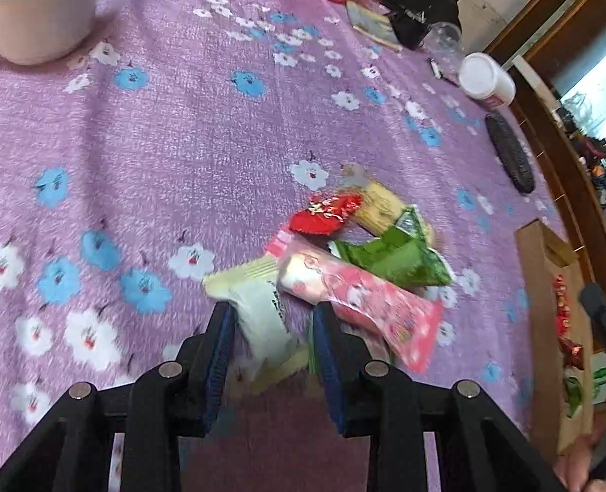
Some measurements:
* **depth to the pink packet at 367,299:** 134 mm
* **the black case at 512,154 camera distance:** 365 mm
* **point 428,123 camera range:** 291 mm
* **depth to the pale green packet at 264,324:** 122 mm
